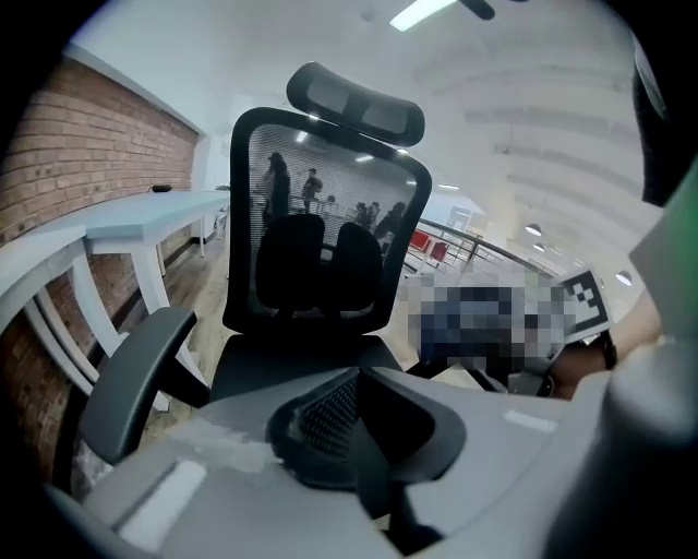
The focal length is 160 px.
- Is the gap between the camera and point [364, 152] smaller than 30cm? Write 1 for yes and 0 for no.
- 0
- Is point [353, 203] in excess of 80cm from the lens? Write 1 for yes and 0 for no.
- 0
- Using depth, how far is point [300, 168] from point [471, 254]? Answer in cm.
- 269.5cm.
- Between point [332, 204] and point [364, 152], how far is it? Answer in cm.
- 17.1cm.
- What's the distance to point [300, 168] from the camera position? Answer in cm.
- 31.4cm.
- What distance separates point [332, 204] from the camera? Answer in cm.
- 36.2cm.
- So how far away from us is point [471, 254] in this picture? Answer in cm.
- 220.9cm.
